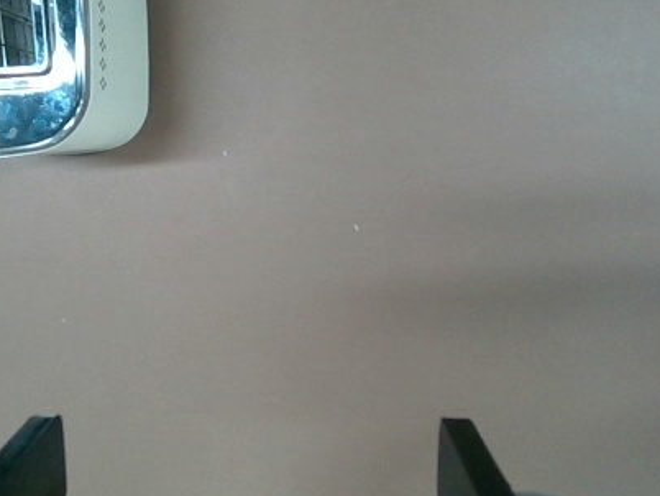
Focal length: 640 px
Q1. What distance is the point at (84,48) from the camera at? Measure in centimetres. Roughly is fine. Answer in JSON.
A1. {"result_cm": 40}

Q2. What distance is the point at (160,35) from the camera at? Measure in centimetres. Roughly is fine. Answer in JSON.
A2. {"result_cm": 56}

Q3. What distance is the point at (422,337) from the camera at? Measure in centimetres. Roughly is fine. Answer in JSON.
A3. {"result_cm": 61}

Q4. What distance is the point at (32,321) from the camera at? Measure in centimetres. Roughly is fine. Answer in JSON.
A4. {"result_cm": 60}

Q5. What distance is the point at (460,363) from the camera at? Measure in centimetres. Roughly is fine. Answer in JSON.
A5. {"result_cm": 62}

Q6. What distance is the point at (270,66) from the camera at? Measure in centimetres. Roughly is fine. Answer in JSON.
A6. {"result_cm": 57}

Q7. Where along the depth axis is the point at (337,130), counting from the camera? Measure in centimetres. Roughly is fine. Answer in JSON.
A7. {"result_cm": 58}

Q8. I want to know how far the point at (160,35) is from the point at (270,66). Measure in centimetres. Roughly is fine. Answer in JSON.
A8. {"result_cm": 10}

